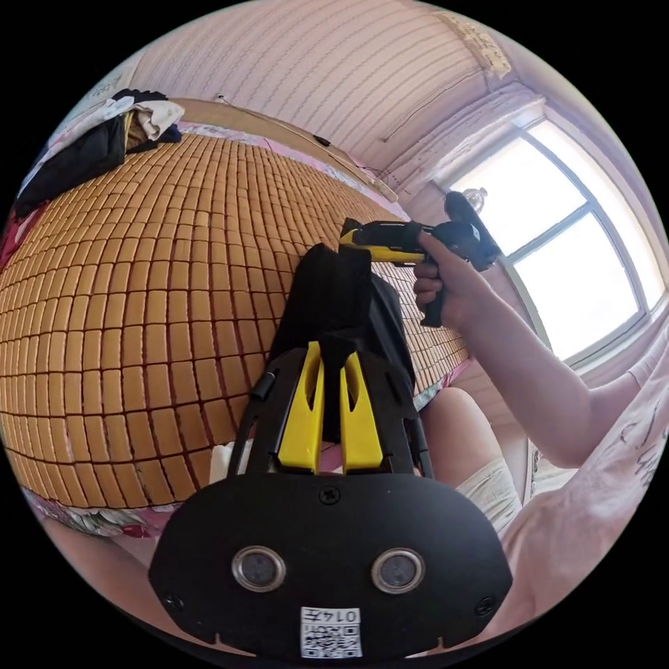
Question: Say whether the point at (210,285) sits closer to the lens than the point at (189,490) does. Return a boolean.
Answer: false

Question: Is the separation between the point at (229,357) and the camera under 10 centimetres? Return a boolean.
Answer: false

Question: What distance separates the point at (178,319) from the camera? (in cm)
Answer: 18 centimetres

Question: Could you estimate how far the point at (269,443) is from the camera? (in cm)
Answer: 6 centimetres

Question: So which is further, the point at (263,447) or the point at (432,205)?
Answer: the point at (432,205)

